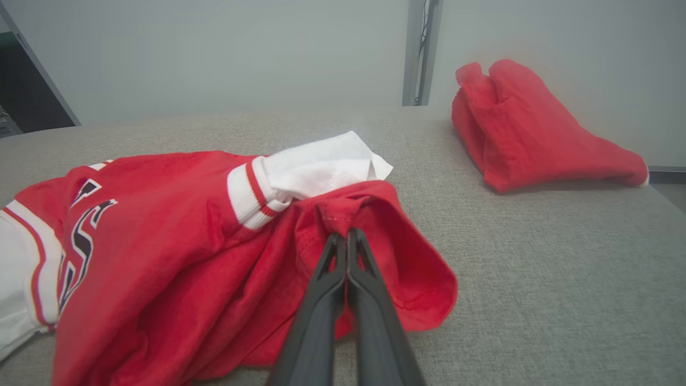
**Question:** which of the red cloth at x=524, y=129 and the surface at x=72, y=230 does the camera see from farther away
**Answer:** The more distant is the red cloth at x=524, y=129.

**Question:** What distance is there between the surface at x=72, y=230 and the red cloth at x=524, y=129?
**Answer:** I'd say 0.310 m.

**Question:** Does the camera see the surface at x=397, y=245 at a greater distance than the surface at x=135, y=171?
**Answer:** No

